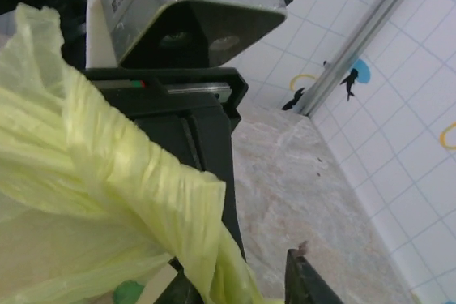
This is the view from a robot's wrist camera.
Please say distance from gripper finger tip until the plastic bag at (92, 207). (Unit: mm) No need to be exact. The distance separating the plastic bag at (92, 207) from the fingertips is 48 mm.
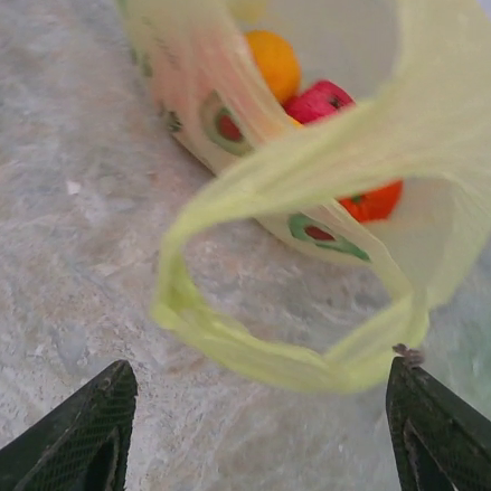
Please say distance from gripper finger tip until the orange fruit at (274, 55). (Unit: mm) No need to be exact. The distance separating the orange fruit at (274, 55) from the fingertips is 316 mm.
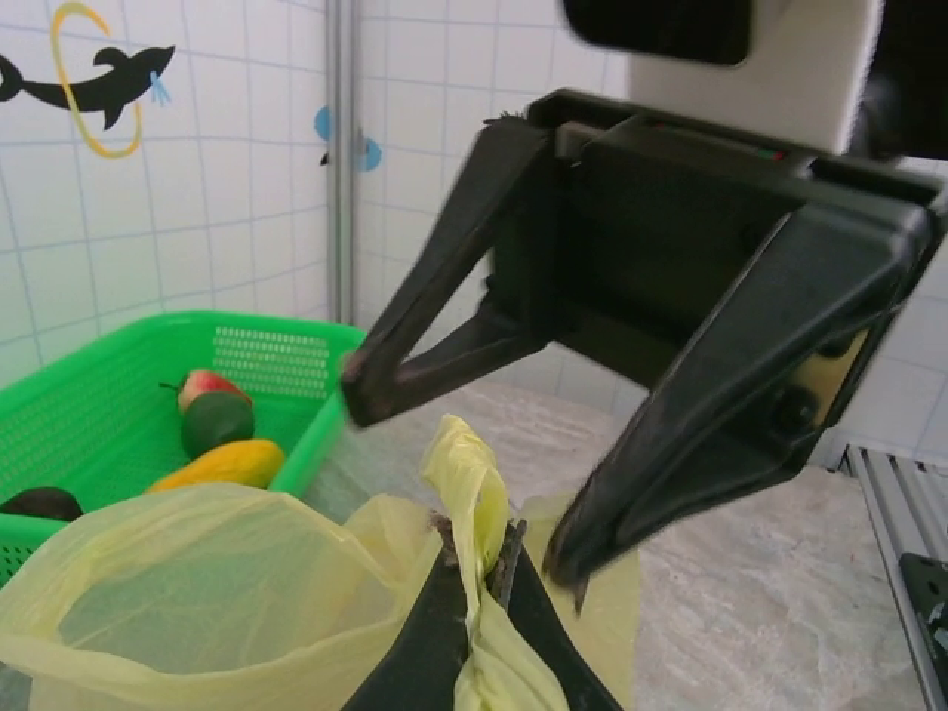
Please say distance from gripper finger tip until the yellow fruit. (Unit: mm) No need to be exact. The distance separating the yellow fruit from the fingertips is 437 mm.
